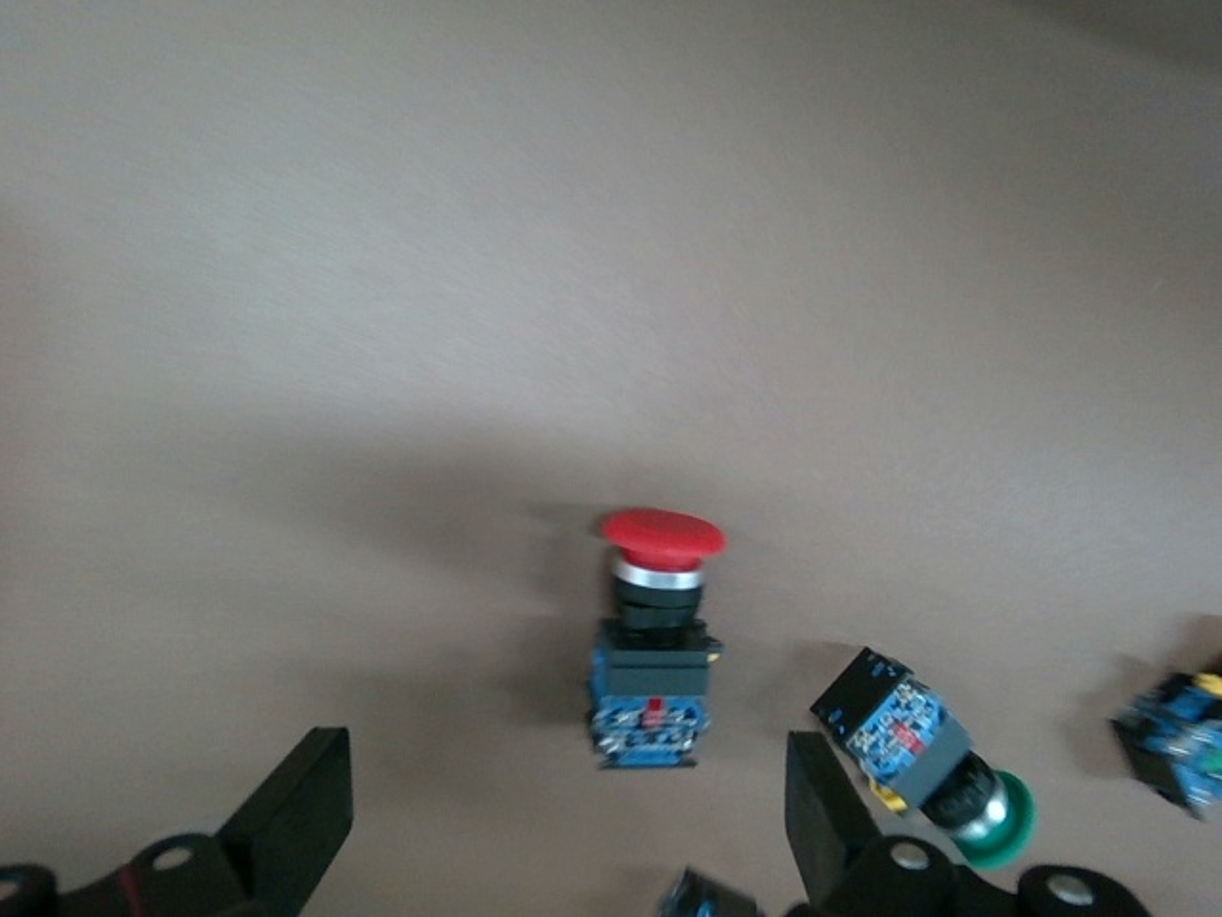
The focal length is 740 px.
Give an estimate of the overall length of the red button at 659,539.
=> 3.8 cm
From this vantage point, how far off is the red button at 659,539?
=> 23.7 cm
